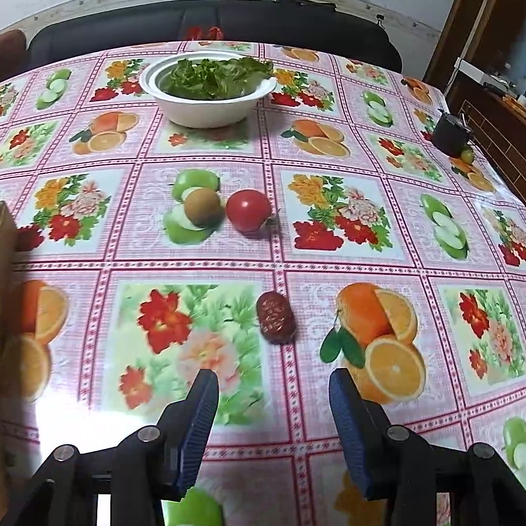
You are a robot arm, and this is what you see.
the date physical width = 0.8 in
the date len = 1.3 in
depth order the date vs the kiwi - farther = the kiwi
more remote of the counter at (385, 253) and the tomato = the counter
